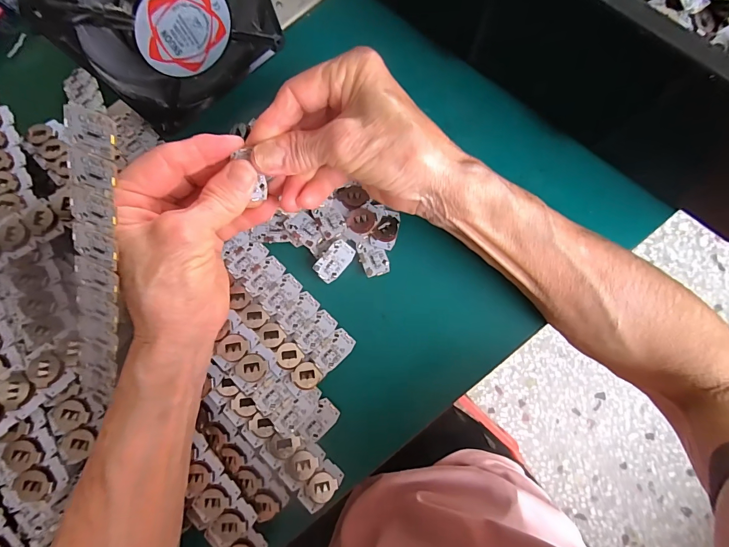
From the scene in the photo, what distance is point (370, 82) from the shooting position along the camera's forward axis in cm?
18.7

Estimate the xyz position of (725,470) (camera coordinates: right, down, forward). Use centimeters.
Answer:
(17.8, 9.7, 17.7)

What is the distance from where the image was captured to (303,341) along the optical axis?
248 mm

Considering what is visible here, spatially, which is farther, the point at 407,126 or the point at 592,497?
the point at 592,497

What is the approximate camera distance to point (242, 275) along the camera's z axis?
256 mm

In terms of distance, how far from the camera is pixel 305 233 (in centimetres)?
25.4

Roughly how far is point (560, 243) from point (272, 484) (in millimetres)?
231

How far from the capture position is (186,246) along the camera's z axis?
183 millimetres

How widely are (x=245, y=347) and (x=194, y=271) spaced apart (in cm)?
7.3

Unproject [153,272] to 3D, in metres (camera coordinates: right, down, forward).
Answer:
(-0.104, -0.001, 0.178)

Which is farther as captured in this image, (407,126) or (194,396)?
(194,396)

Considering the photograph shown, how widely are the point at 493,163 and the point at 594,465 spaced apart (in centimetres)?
101.5

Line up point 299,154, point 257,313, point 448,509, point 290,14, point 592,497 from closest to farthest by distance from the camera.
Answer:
point 299,154
point 257,313
point 290,14
point 448,509
point 592,497

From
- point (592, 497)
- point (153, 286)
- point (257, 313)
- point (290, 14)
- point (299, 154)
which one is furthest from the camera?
point (592, 497)

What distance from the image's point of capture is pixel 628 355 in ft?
0.72

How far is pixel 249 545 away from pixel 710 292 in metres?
1.24

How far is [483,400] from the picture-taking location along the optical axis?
0.95 meters

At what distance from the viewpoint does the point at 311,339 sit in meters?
0.25

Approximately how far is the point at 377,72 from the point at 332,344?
0.553 feet

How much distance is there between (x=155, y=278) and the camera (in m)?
0.18

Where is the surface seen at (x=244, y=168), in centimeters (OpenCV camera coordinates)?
(-6.7, -5.9, 20.0)

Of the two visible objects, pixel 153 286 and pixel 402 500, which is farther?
pixel 402 500

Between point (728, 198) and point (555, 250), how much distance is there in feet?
0.47
